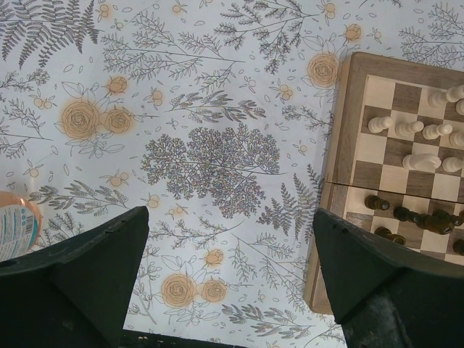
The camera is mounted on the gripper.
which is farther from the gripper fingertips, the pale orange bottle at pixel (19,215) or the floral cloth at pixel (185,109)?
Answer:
the pale orange bottle
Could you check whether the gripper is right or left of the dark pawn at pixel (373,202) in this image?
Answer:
left
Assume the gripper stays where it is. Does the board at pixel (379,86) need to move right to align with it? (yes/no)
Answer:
no
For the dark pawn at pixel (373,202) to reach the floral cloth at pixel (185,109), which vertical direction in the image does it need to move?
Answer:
up
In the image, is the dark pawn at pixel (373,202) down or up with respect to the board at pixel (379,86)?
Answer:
down
